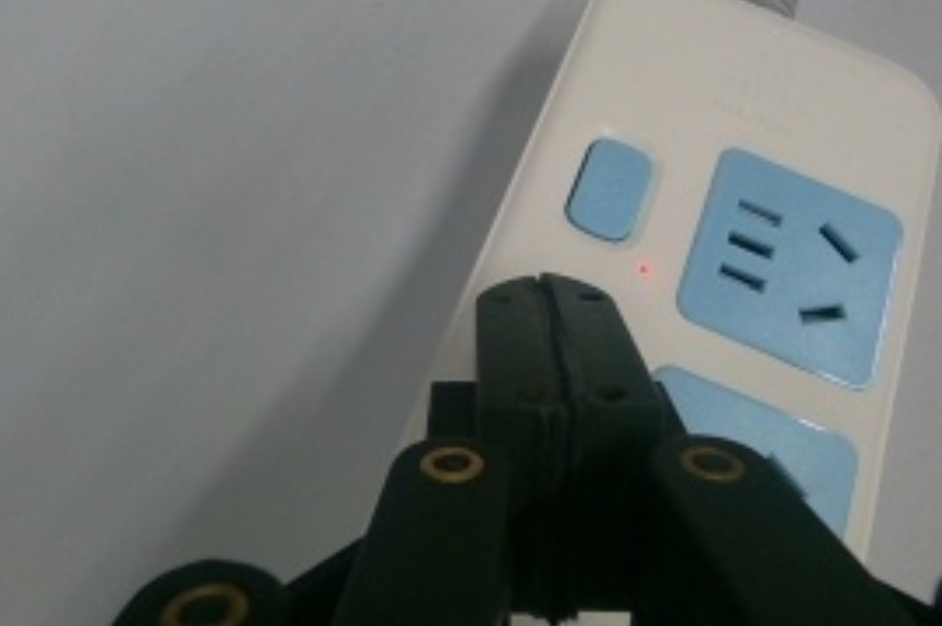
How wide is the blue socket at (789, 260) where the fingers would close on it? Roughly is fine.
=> Roughly 3 centimeters.
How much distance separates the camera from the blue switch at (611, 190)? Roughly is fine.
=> About 13 centimeters from the camera.
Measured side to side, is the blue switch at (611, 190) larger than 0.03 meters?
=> No.
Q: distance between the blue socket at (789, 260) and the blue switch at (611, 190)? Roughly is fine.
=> They're about 3 centimeters apart.
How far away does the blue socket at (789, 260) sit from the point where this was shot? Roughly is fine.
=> Its depth is about 13 centimeters.
